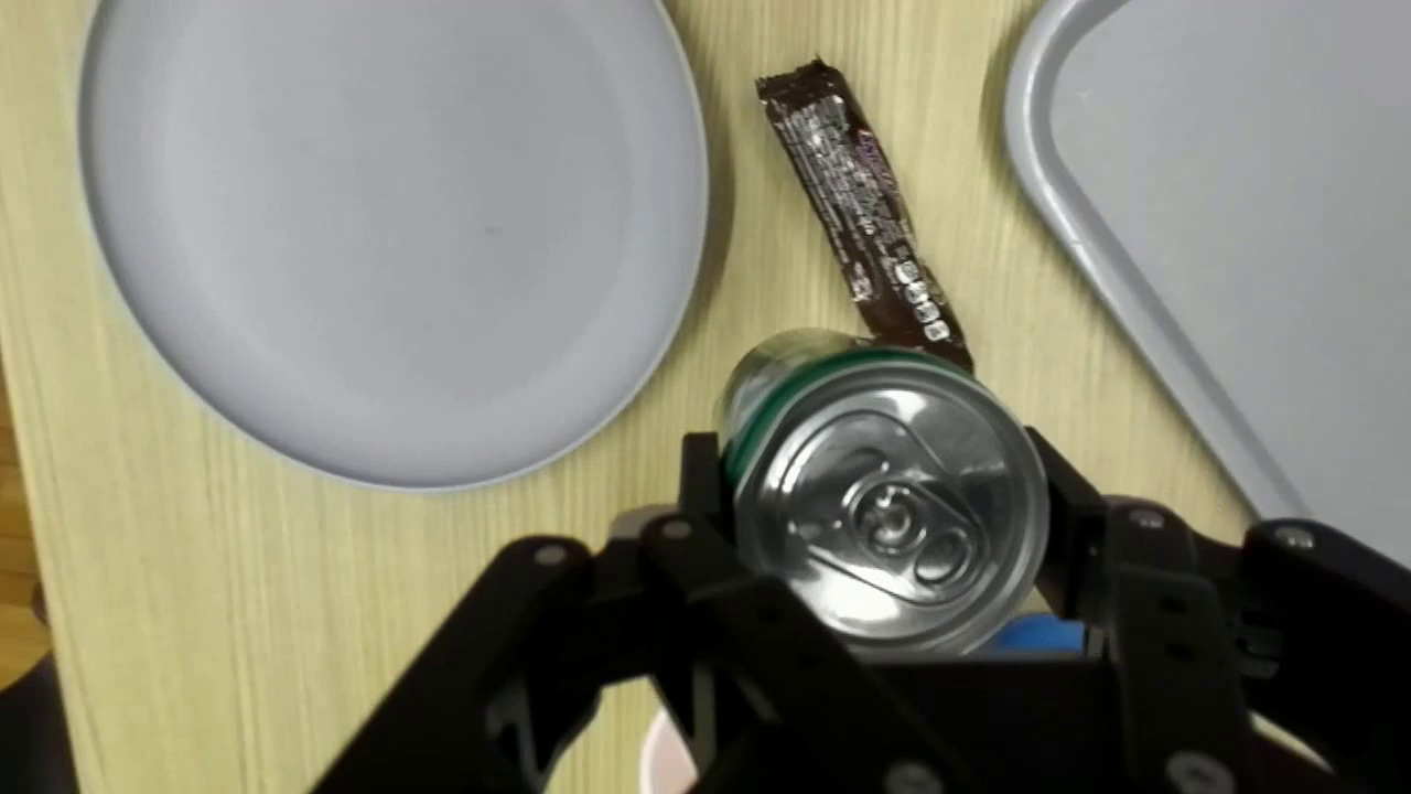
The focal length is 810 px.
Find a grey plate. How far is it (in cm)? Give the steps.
Position in the image: (387, 220)
Edges: (100, 245), (703, 245)
Apparent span = 703 - 100 = 603 px
Physical span ≈ 26.4 cm
Distance = focal length × physical span / apparent span = 810 × 26.4 / 603 = 35.5 cm
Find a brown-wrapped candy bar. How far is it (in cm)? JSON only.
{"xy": [864, 210], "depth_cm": 30.2}
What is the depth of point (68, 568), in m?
0.39
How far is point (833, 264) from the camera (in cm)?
33.5
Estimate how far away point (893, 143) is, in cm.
32.3
